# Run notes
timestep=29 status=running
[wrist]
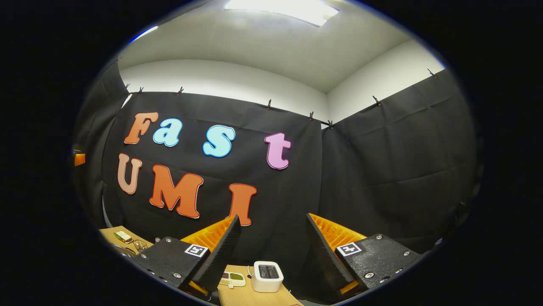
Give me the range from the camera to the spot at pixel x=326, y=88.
About 226 cm.
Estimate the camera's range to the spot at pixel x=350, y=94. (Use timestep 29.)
About 175 cm.
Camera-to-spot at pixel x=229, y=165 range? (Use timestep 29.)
I'd say 76 cm.
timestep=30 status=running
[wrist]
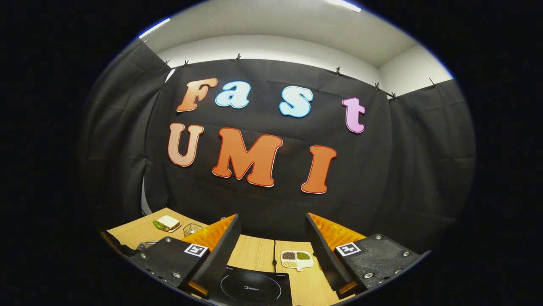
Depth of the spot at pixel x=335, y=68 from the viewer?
About 77 cm.
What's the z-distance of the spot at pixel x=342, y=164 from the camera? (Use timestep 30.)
Maybe 70 cm.
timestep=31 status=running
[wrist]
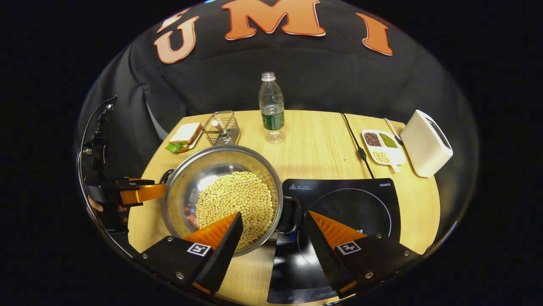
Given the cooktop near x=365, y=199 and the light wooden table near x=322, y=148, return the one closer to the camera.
The cooktop is closest.
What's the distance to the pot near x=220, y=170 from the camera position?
Roughly 29 cm from the viewpoint.
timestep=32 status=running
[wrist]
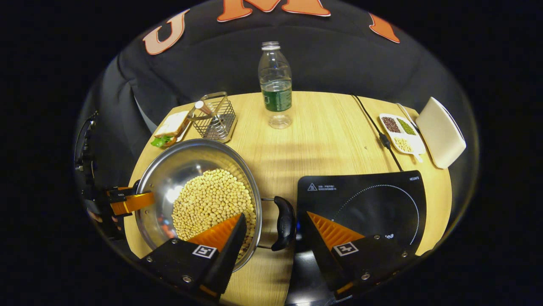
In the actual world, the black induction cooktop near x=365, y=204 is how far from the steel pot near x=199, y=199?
I'd say 26 cm.
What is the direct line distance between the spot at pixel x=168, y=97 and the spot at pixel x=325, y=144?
Around 75 cm.
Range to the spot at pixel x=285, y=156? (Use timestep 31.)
I'd say 37 cm.
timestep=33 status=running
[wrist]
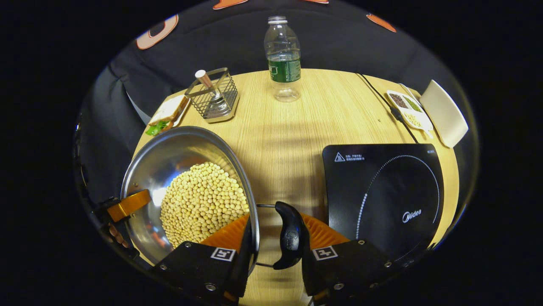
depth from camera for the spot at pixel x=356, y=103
That's 26 cm.
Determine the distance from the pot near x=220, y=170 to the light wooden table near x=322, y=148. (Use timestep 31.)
They're about 29 cm apart.
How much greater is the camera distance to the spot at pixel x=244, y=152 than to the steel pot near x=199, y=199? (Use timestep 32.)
It's 10 cm farther away.
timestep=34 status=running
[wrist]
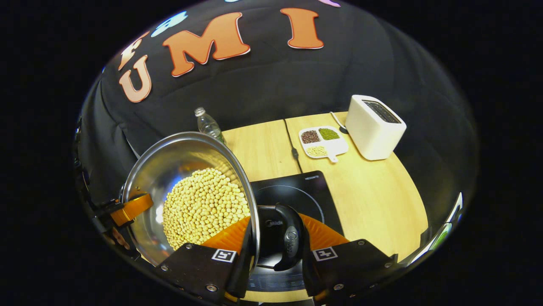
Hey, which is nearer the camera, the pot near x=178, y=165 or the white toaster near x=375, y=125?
The pot is closer.
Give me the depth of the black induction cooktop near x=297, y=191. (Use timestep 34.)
Roughly 30 cm from the viewpoint.
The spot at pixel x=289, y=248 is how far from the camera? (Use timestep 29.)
69 cm.
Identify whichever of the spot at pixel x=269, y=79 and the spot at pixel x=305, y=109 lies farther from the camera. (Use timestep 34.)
That's the spot at pixel x=305, y=109.
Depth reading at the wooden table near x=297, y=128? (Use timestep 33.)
That's 24 cm.
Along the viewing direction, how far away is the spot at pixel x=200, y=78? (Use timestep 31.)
Close to 45 cm.
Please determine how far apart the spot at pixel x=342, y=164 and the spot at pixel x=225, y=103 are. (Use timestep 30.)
Approximately 79 cm.
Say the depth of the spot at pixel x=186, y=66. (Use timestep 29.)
I'd say 146 cm.
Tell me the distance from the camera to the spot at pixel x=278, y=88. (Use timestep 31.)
It's roughly 28 cm from the lens.
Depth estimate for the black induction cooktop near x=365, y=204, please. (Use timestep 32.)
That's 16 cm.
